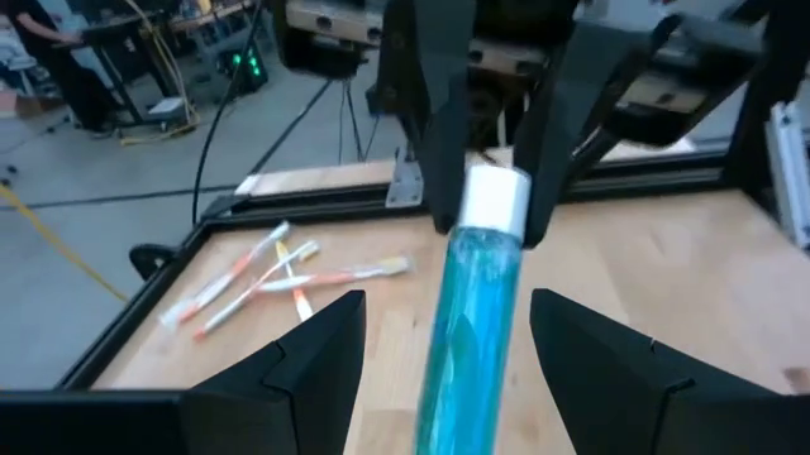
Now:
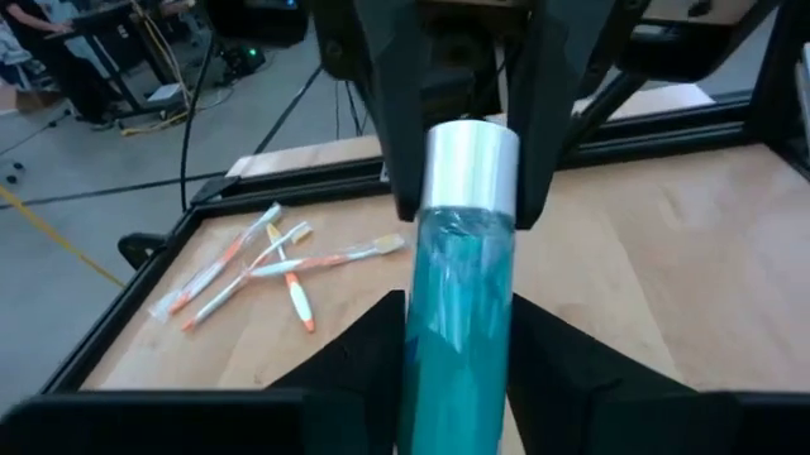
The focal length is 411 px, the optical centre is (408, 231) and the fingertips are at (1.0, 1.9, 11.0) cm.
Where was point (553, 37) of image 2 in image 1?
[557, 109]
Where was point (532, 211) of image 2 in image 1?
[536, 235]
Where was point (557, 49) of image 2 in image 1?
[559, 118]
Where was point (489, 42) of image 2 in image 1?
[502, 97]
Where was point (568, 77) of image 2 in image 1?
[566, 139]
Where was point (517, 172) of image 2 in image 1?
[527, 205]
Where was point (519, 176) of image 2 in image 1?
[528, 208]
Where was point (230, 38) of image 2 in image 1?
[293, 69]
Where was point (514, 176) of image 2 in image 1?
[525, 208]
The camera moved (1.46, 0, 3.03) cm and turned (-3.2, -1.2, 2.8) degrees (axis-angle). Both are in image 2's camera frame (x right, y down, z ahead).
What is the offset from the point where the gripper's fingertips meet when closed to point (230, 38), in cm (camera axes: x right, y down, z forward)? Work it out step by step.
In image 1: (293, 69)
Lens distortion: small
Corrected for the turn = (293, 69) rotated by (3.2, 1.2, -2.8) degrees = (291, 49)
Parallax in x = 291 - 230 = 61 px
Pixels from centre = 291 - 408 = -117 px
Depth = (focal length × move right - pixels from centre × move ahead) / parallax = (411 × 1.46 - (-117) × 3.03) / 61 = (600.06 - (-354.51)) / 61 = 954.57 / 61 = 15.6 cm
Right of the camera ≈ -6.9 cm
Down from the camera ≈ -7.5 cm
Offset = (right, down, depth) - fingertips = (-6.9, -7.5, 15.6) - (1.0, 1.9, 11.0) = (-7.9, -9.4, 4.6) cm
Would closing now pinch that exact spot? no
